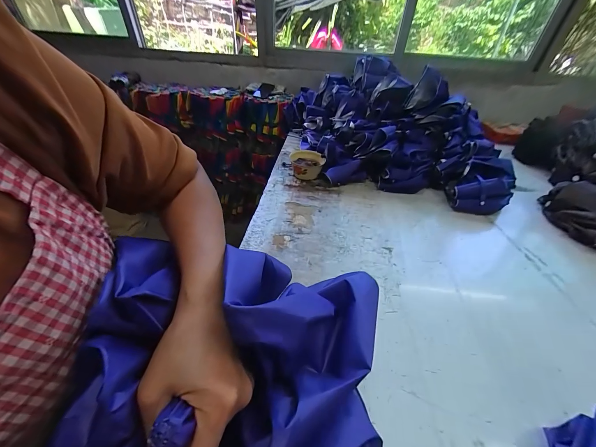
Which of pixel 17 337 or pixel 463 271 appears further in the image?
pixel 463 271

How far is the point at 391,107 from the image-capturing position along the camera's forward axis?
3.083 feet

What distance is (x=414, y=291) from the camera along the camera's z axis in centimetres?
60.0

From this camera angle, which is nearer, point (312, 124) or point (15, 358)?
point (15, 358)

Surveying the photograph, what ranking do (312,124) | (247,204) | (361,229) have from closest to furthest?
(361,229) < (312,124) < (247,204)

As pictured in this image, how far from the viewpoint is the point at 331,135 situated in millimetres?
1069

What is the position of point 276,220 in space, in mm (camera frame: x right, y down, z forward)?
(-65, -8, 775)

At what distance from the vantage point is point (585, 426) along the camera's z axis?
360mm

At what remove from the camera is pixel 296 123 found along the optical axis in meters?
1.28

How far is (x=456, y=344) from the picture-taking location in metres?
0.50

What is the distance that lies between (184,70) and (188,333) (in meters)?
1.73

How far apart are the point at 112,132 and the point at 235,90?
1396mm

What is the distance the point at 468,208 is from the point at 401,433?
706 millimetres

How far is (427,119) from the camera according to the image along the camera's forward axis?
92.0 cm

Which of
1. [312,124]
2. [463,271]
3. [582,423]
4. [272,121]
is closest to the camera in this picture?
[582,423]

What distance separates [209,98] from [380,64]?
0.91m

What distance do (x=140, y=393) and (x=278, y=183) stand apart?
82.4 centimetres

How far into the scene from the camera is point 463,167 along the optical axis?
93.0 cm

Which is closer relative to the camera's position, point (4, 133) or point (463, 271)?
point (4, 133)

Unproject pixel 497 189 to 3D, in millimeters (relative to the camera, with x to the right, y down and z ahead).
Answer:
(630, -109, 794)

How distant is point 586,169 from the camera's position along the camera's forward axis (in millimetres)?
941

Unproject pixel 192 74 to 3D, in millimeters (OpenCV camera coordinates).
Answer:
(-621, -881, 1479)

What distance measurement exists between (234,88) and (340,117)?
74.8 cm
